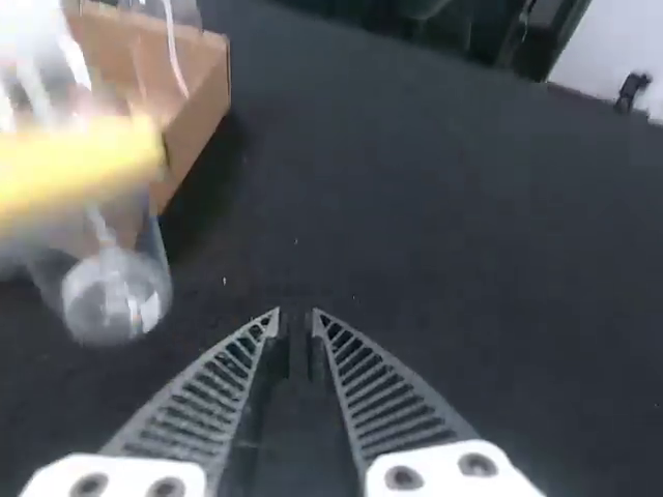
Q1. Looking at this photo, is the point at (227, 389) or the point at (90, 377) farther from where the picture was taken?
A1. the point at (90, 377)

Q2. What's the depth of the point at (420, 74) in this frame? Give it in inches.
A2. 14.0 inches

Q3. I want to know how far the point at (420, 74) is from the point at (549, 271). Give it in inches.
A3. 7.1 inches

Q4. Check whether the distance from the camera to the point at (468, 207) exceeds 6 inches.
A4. yes

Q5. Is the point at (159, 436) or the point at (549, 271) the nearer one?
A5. the point at (159, 436)

